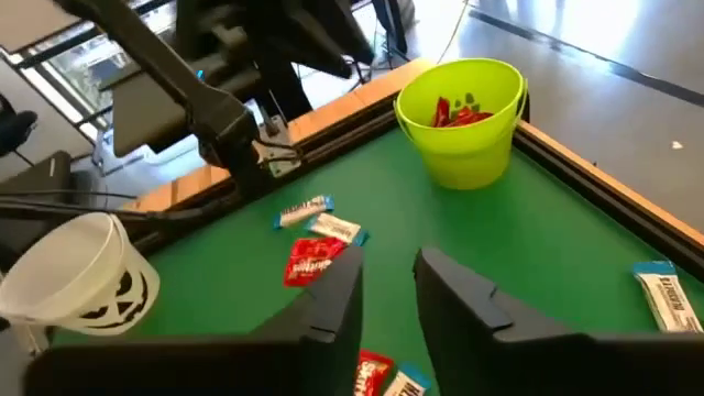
From the wrist camera's view, which side of the red candy packet @ (316, 251) faces toward the gripper: right or left? -> right
Which of the image's two halves, right or left, should you print if you want the green bucket @ (465, 152) out of the print? -> left
